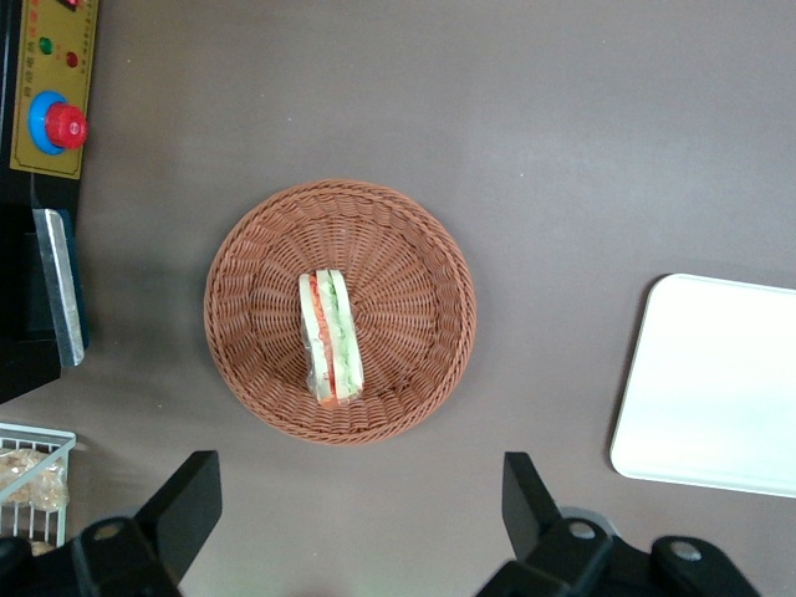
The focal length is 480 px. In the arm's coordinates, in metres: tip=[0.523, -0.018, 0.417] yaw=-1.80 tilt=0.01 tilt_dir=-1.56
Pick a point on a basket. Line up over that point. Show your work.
Basket: pixel (402, 266)
Going straight down, the gripper lands at: (385, 293)
Gap right in the picture ≈ 0.021 m
Gap up in the picture ≈ 0.030 m
Picture right, in the arm's axes = (cos(yaw), sin(yaw)) = (cos(-1.80), sin(-1.80)) = (-0.227, -0.974)
Picture up, in the arm's axes = (-sin(yaw), cos(yaw)) = (0.974, -0.227)
Move = gap right × picture right + gap up × picture up = 0.021 × (-0.227, -0.974) + 0.030 × (0.974, -0.227) = (0.024, -0.027) m
Target = tip + move = (0.523, -0.018) + (0.024, -0.027) = (0.547, -0.045) m
Distance to move = √(0.024² + (-0.027)²) = 0.036 m
Lined up to begin with (within 0.02 m)? 0.036 ≥ 0.02, so no
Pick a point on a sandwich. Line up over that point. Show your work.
Sandwich: pixel (336, 379)
Going straight down, the gripper lands at: (385, 293)
Gap right in the picture ≈ -0.050 m
Gap up in the picture ≈ -0.077 m
Picture right, in the arm's axes = (cos(yaw), sin(yaw)) = (cos(-1.80), sin(-1.80)) = (-0.227, -0.974)
Picture up, in the arm's axes = (-sin(yaw), cos(yaw)) = (0.974, -0.227)
Move = gap right × picture right + gap up × picture up = -0.050 × (-0.227, -0.974) + (-0.077) × (0.974, -0.227) = (-0.064, 0.066) m
Target = tip + move = (0.523, -0.018) + (-0.064, 0.066) = (0.459, 0.048) m
Distance to move = √((-0.064)² + 0.066²) = 0.092 m
Lined up to begin with (within 0.02 m)? 0.092 ≥ 0.02, so no
